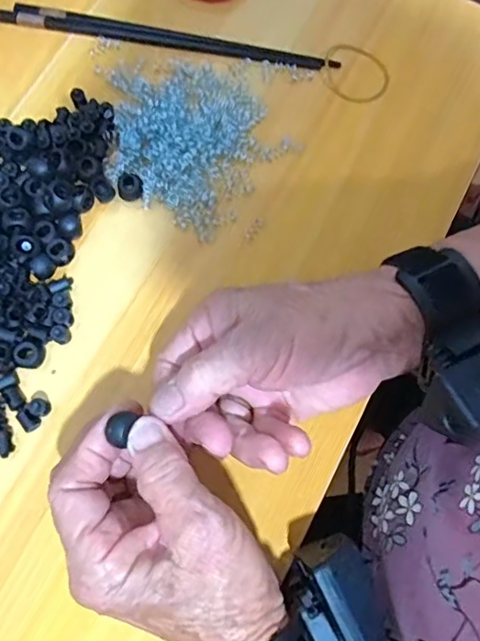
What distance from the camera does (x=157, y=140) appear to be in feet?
1.185

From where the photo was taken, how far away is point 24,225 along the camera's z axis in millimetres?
337

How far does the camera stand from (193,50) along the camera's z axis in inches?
15.55

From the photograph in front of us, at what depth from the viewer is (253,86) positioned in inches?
15.43

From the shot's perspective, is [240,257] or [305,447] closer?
[305,447]

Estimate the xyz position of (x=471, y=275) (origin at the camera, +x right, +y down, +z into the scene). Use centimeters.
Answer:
(11.5, -2.2, 27.6)

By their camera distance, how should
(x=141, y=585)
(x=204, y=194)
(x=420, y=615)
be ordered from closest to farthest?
(x=141, y=585), (x=420, y=615), (x=204, y=194)

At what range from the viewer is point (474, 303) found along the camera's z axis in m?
0.278

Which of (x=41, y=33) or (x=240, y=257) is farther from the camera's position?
(x=41, y=33)

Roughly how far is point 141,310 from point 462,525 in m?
0.216

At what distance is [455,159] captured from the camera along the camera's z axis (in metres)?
0.387

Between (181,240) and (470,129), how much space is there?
8.69 inches

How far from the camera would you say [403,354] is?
0.287 m

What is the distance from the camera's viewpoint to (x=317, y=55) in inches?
15.86

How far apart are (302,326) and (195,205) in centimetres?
13.7

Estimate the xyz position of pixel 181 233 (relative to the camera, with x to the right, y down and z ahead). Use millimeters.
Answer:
(-38, -56, 360)

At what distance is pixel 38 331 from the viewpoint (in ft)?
1.082

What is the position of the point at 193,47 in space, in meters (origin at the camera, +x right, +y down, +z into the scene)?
(-0.034, -0.195, 0.396)

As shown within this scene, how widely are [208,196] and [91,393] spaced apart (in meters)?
0.146

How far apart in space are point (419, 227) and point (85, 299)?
0.728 feet

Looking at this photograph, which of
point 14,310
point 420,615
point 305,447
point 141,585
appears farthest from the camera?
point 14,310

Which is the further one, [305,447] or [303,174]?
[303,174]

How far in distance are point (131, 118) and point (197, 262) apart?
0.108m
